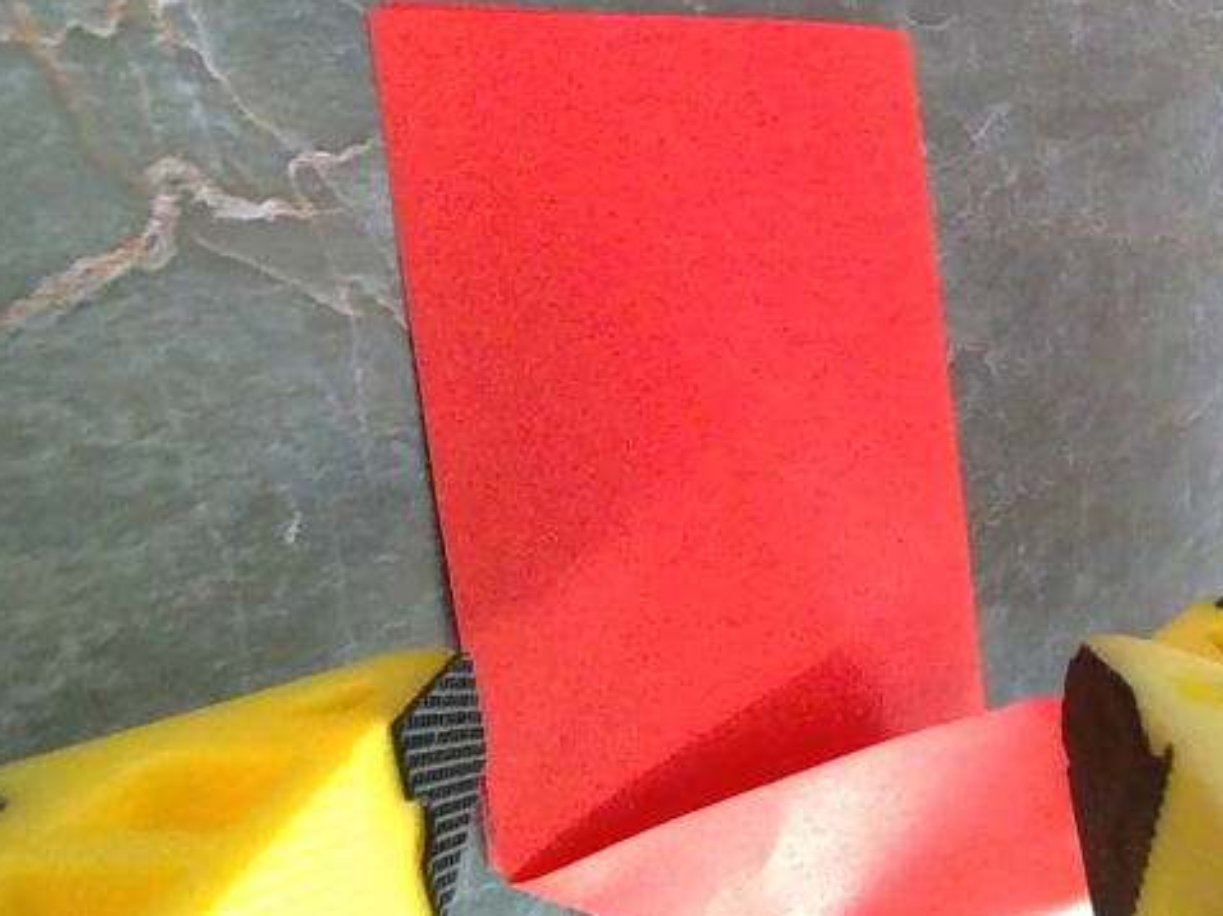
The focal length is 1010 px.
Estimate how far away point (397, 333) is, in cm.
10.4
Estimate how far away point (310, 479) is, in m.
0.097
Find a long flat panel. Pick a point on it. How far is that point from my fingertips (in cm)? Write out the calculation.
Where the fingertips would meet: pixel (762, 692), depth ≈ 9.4 cm
Long flat panel: pixel (674, 423), depth ≈ 13.3 cm
Forward = object depth - fingertip depth = 13.3 - 9.4 = 3.9 cm
Right of the fingertips ≈ -1.1 cm
Down from the fingertips ≈ -2.1 cm
Total distance = √(forward² + right² + down²) = √(3.9² + (-1.1)² + (-2.1)²) = 4.6 cm
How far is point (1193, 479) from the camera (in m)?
0.305
